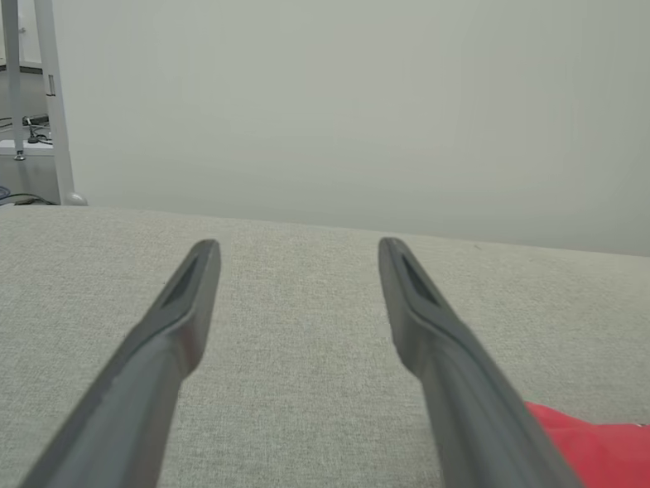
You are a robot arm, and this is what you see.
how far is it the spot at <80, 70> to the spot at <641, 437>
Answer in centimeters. 78.1 centimeters
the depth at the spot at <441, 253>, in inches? 18.9 inches
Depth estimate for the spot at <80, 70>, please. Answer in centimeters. 59.9 centimeters
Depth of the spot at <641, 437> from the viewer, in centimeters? 25.3 centimeters
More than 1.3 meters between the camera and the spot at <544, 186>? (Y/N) N
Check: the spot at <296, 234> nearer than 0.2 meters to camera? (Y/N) N
